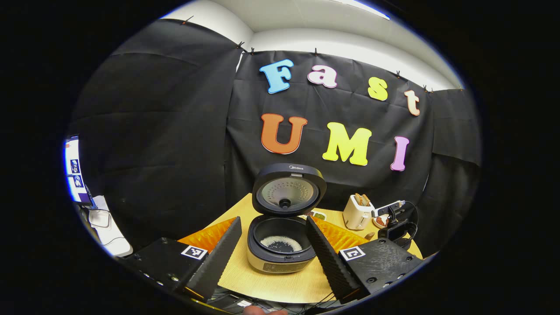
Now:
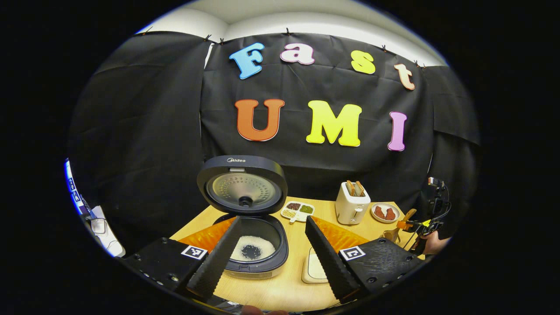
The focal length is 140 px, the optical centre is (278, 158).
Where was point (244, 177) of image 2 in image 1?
[295, 182]
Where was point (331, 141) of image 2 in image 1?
[343, 159]
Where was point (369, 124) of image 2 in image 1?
[376, 147]
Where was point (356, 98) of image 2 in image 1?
[368, 122]
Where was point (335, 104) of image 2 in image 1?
[350, 127]
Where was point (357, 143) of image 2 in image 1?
[365, 163]
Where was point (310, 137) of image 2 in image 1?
[326, 154]
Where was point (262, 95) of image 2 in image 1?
[288, 111]
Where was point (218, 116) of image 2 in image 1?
[244, 125]
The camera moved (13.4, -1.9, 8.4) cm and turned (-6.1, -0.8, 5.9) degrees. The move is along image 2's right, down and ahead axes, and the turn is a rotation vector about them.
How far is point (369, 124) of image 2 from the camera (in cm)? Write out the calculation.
In image 1: (376, 147)
Lens distortion: too large to triangulate
Depth ≈ 72.7 cm
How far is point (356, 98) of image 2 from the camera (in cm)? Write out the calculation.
In image 1: (368, 122)
Lens distortion: too large to triangulate
Depth ≈ 69.6 cm
